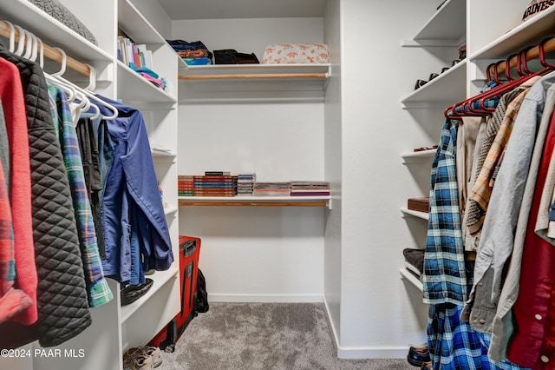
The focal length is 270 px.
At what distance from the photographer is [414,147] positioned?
1665 millimetres

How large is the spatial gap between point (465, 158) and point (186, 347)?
1.90 meters

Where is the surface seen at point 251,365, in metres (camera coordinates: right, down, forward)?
(-0.16, 1.08, 1.59)

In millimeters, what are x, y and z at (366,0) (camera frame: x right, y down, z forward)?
(545, -1130, 1627)

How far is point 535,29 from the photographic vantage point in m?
0.83

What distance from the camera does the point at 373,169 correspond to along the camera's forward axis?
1.66 metres

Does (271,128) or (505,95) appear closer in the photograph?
(505,95)

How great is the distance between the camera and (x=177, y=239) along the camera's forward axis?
1.81 metres

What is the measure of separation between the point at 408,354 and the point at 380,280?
1.60ft

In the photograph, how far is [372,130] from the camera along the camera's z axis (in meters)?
1.65

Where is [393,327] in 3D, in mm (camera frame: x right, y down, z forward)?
(729, 898, 1670)

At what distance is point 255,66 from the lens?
202 cm

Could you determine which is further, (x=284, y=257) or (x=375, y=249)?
(x=284, y=257)

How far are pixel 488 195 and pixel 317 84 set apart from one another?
179 cm

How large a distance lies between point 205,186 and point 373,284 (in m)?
1.41

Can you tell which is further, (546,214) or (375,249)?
(375,249)

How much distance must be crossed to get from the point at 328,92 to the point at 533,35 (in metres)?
1.36

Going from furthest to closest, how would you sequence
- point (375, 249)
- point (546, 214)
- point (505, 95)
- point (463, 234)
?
point (375, 249)
point (463, 234)
point (505, 95)
point (546, 214)

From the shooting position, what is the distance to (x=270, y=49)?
2.13m

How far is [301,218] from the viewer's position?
2387 millimetres

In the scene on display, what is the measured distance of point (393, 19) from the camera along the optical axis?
1634 mm

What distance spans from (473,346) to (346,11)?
180cm

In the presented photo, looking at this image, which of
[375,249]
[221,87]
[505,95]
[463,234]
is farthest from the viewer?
[221,87]
